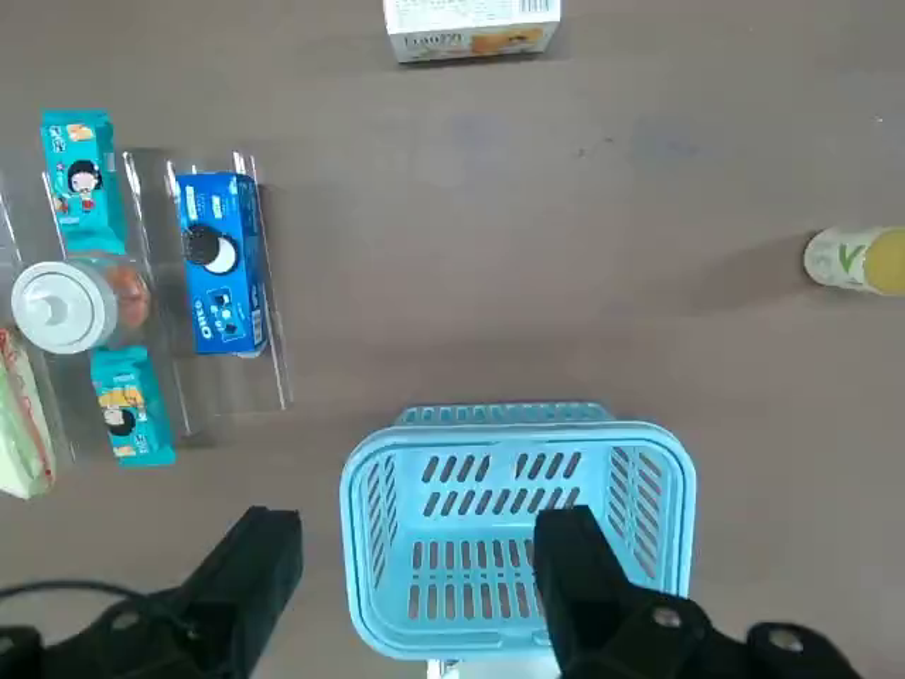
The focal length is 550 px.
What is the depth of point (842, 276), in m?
0.56
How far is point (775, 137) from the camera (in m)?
0.59
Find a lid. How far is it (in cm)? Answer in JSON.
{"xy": [64, 303], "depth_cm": 44.7}
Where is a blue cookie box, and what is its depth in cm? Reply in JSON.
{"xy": [218, 201], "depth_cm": 52.1}
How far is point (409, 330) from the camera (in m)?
0.64
